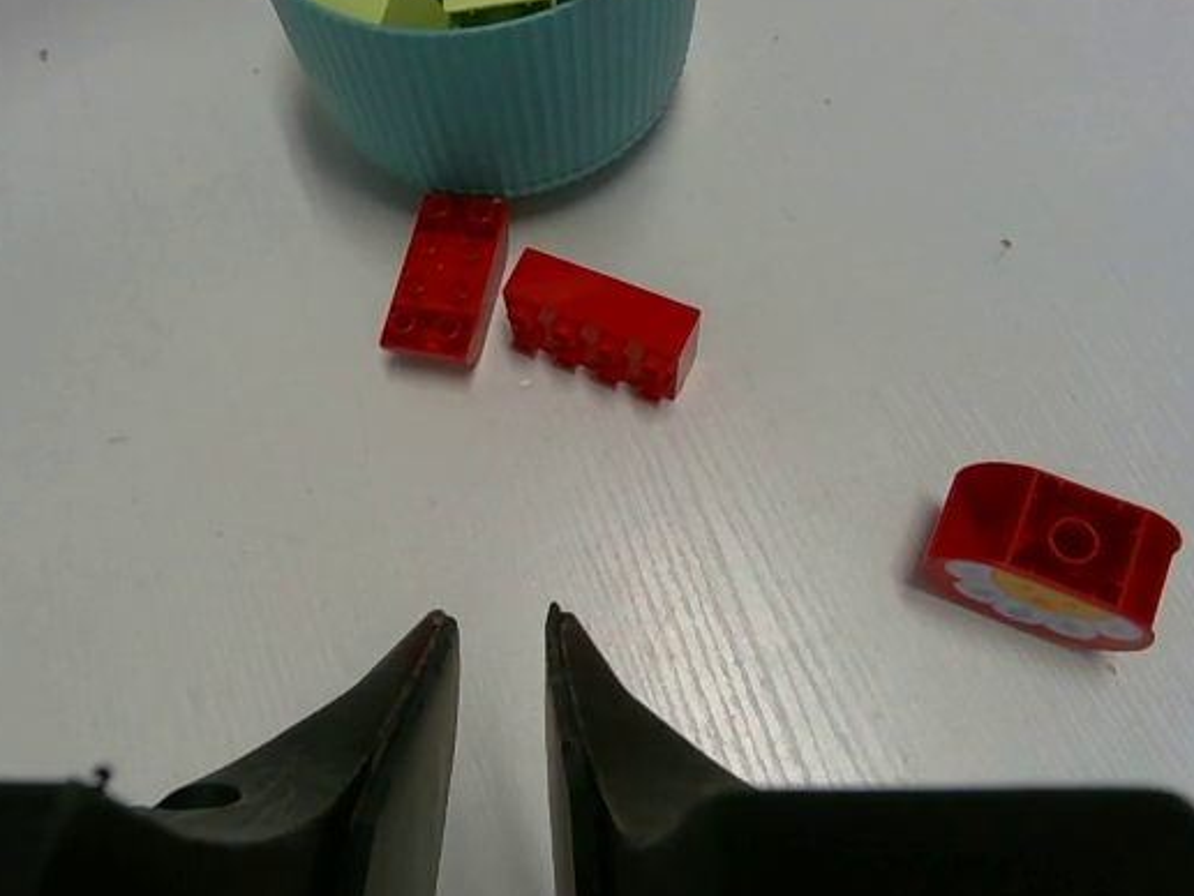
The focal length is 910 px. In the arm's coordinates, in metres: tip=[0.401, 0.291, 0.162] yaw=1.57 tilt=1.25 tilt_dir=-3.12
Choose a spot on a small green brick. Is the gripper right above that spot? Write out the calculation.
Small green brick: pixel (479, 5)
Where the gripper would land: (550, 749)
Offset right in the picture ≈ -0.015 m
Offset up in the picture ≈ 0.192 m
Picture right, in the arm's axes = (cos(yaw), sin(yaw)) = (cos(1.57), sin(1.57)) = (0.001, 1.000)
Picture up, in the arm's axes = (-sin(yaw), cos(yaw)) = (-1.000, 0.001)
Move = offset right * picture right + offset up * picture up = -0.015 * (0.001, 1.000) + 0.192 * (-1.000, 0.001) = (-0.192, -0.015) m
Goal = tip + move = (0.401, 0.291) + (-0.192, -0.015) = (0.209, 0.276) m
Distance to move = sqrt((-0.192)^2 + (-0.015)^2) = 0.193 m
Lined up (within 0.02 m)? 0.193 >= 0.02, so no
